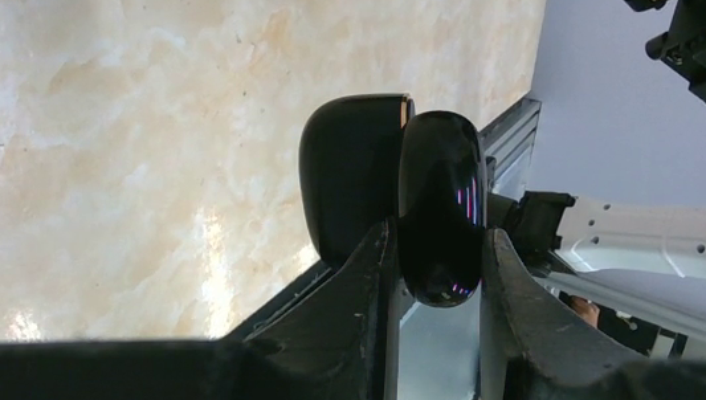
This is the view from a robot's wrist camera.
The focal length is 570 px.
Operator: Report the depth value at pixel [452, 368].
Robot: 872 millimeters
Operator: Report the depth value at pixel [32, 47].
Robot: 216 millimeters
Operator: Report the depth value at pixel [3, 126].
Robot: 217 millimeters
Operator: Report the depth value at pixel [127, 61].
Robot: 249 millimeters
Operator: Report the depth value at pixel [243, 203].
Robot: 340 millimeters
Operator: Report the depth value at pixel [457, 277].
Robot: 134 millimeters
